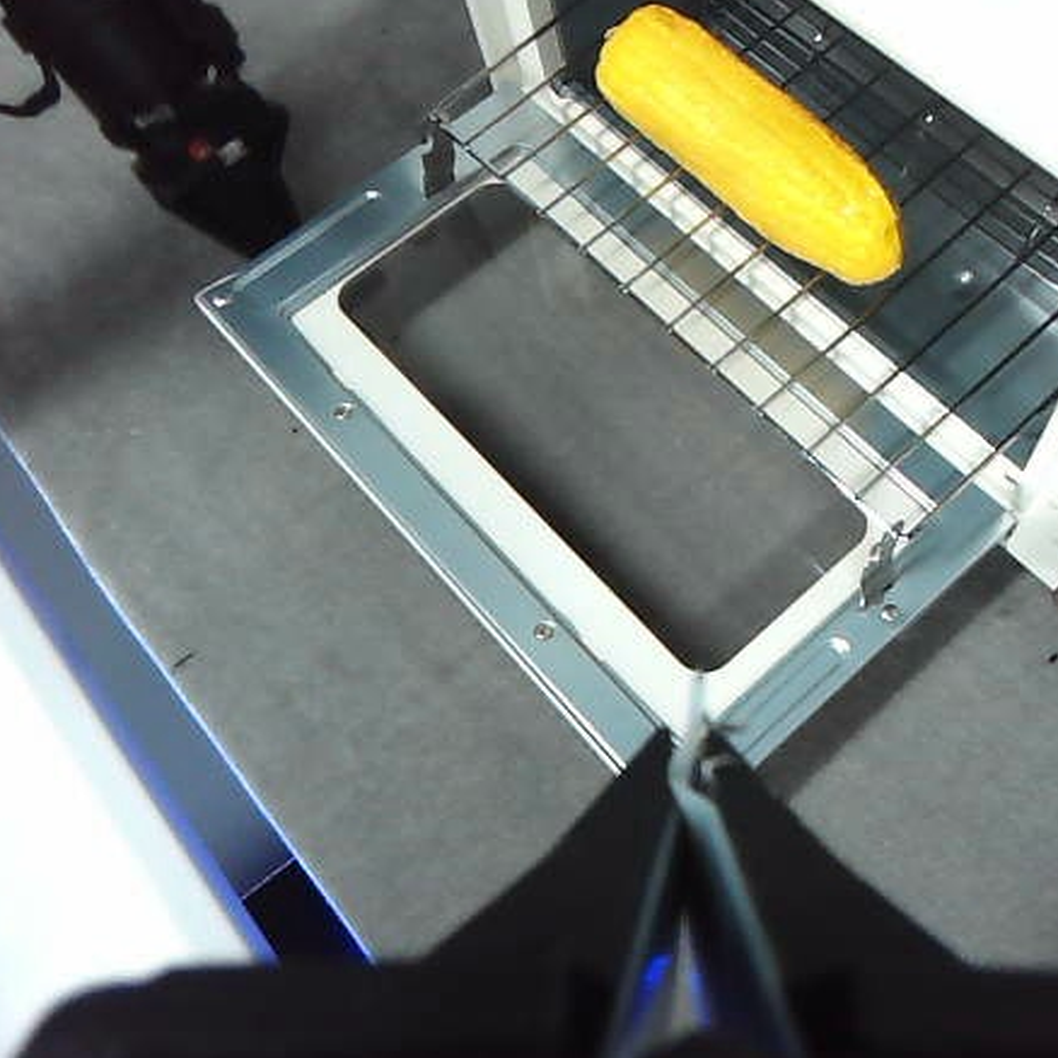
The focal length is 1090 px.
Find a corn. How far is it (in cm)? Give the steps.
Location: (750, 141)
Endpoints: (716, 195), (796, 99)
Size in the image = sqrt((796 - 716)**2 + (195 - 99)**2) = 125 px
Real size ~ 4.2 cm
Depth = focal length * real size / size in the image = 1090 * 4.2 / 125 = 36.6 cm
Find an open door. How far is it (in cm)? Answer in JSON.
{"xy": [382, 404], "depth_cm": 42.0}
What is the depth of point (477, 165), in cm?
48.5
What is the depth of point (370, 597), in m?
0.432
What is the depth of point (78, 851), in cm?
40.0
